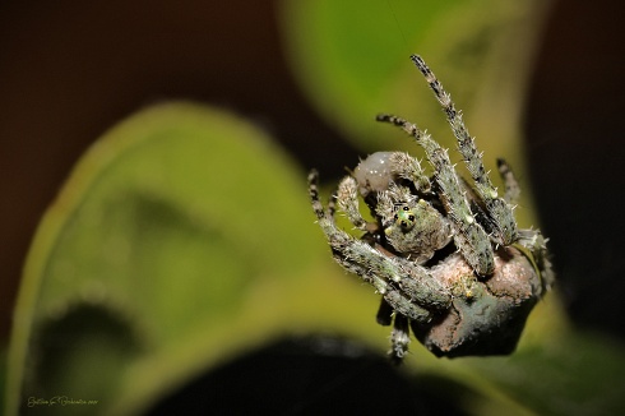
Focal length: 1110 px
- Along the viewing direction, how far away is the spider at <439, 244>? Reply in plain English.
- The camera is 6.5 centimeters from the spider at <439, 244>.
